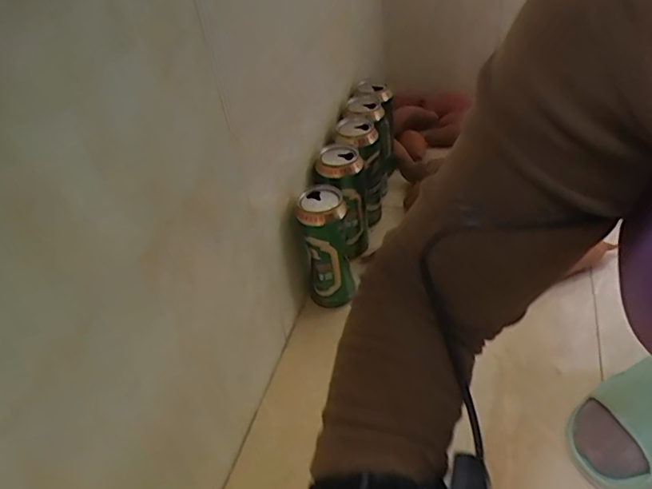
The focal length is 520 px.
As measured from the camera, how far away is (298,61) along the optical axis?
2.068 feet

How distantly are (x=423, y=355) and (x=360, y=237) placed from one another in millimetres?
435

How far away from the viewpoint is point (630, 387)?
20.66 inches

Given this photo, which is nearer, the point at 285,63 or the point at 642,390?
the point at 642,390

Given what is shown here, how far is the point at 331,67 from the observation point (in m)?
0.73

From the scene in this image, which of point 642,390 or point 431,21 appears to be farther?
point 431,21

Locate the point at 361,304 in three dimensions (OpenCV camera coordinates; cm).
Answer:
(2.4, 4.0, 34.3)

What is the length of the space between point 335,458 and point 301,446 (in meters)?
0.28

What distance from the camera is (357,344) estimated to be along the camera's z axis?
325mm

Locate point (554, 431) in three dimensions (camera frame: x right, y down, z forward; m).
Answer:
(0.252, 0.205, 0.570)

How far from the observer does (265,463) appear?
0.54 m

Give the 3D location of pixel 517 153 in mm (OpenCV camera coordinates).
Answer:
(96, -45, 259)

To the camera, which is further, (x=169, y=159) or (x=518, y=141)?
(x=169, y=159)

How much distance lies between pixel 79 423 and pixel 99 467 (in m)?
0.04

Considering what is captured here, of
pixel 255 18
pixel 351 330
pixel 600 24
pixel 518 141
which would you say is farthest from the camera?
pixel 255 18

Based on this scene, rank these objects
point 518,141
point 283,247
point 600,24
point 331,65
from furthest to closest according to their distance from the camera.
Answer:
1. point 331,65
2. point 283,247
3. point 518,141
4. point 600,24

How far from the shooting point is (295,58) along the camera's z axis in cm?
61.8

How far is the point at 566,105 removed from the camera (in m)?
0.23

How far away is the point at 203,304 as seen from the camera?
438mm

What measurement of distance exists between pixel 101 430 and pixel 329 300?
365 millimetres

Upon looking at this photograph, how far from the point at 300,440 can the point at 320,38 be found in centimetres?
49.4

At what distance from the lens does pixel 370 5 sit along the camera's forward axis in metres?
0.83

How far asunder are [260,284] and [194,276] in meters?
0.15
